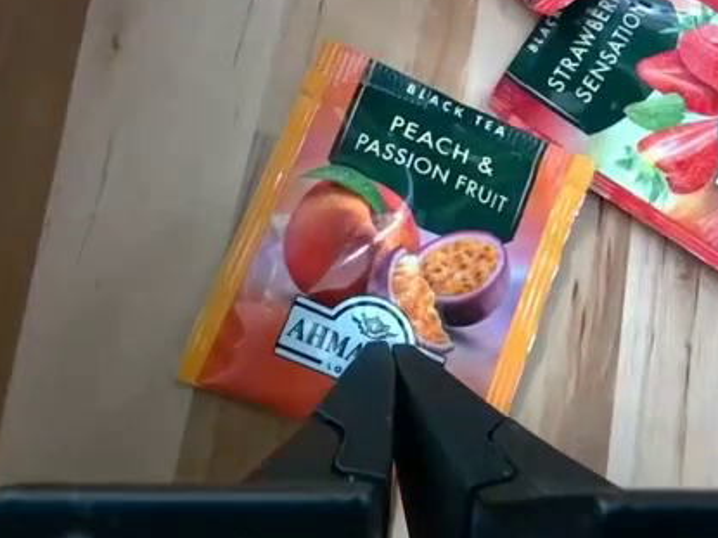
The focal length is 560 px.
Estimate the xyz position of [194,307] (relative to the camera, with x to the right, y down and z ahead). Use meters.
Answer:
(-0.039, 0.009, 0.133)

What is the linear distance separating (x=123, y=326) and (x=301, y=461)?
0.276 feet

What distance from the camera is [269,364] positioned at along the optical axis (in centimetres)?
13.1

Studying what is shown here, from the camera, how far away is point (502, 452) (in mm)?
65

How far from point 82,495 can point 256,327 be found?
99 mm

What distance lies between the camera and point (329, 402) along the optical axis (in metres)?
0.078

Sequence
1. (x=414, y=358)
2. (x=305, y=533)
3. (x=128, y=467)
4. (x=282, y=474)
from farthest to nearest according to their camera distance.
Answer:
(x=128, y=467), (x=414, y=358), (x=282, y=474), (x=305, y=533)

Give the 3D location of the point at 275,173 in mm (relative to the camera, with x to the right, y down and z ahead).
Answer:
(-20, -23, 137)

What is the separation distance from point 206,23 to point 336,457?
0.403 ft

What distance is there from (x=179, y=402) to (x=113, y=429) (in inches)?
0.63

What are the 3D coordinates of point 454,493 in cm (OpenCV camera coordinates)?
(1.1, 2.6, 6.5)

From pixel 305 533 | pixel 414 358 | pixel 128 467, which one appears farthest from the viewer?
pixel 128 467

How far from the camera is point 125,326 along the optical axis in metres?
0.130

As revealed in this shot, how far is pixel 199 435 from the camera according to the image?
13.0cm

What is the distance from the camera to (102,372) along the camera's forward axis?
128mm

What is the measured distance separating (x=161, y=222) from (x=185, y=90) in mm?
34

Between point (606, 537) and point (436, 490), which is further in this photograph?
point (436, 490)

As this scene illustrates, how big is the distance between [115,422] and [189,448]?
18 mm

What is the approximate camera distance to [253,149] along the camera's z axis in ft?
0.459

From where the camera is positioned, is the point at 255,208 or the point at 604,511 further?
the point at 255,208

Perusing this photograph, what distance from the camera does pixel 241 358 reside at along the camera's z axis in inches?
5.13

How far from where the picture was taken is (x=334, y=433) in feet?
0.225

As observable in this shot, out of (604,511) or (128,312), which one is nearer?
(604,511)
